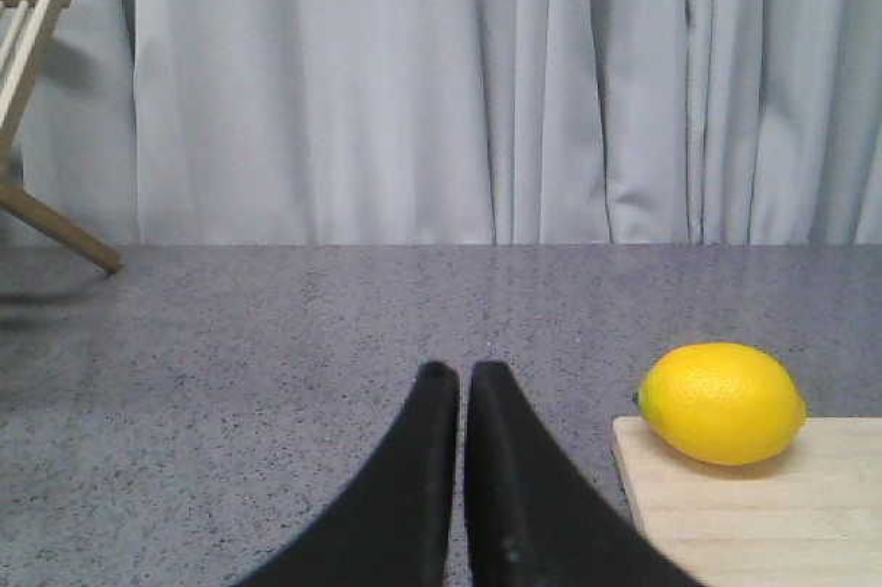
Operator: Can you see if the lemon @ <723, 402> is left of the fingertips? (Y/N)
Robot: N.
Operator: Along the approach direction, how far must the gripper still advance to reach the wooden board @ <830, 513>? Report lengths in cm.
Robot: 19.7cm.
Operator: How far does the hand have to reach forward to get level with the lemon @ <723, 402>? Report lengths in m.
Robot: 0.225m.
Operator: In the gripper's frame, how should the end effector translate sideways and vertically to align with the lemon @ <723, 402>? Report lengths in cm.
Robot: Right 14.1cm and down 15.9cm.
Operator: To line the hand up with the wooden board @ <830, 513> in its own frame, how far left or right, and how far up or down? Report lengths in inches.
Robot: Right 7.6in and down 8.2in.
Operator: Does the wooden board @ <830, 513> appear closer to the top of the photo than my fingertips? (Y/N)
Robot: N.
